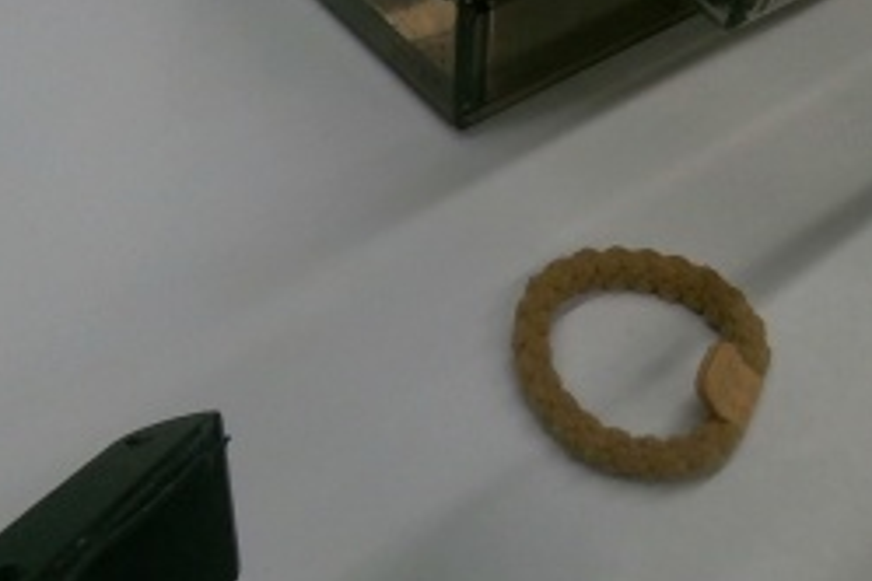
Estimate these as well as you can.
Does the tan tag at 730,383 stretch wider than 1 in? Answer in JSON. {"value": false}
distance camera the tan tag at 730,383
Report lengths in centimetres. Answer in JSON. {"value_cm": 15.6}
